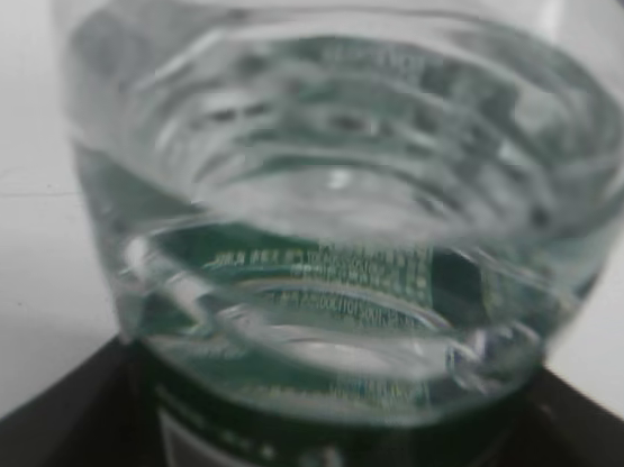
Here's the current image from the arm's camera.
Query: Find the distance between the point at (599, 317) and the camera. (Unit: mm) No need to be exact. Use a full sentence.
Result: The camera's distance to the point at (599, 317) comes out to 193 millimeters.
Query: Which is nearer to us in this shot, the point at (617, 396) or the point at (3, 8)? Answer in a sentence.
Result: Of the point at (617, 396) and the point at (3, 8), the one in front from the camera's view is the point at (617, 396).
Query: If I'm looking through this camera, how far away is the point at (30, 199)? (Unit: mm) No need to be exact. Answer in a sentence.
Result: The picture puts the point at (30, 199) at a depth of 209 millimeters.
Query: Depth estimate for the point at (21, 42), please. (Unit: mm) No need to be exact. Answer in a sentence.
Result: The camera sees the point at (21, 42) at a depth of 289 millimeters.
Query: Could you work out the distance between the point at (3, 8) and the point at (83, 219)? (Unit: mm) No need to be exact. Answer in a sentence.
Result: The distance from the point at (3, 8) to the point at (83, 219) is 188 millimeters.
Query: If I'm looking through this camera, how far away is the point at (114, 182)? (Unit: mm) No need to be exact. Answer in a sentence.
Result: The estimated depth of the point at (114, 182) from the camera is 234 millimeters.
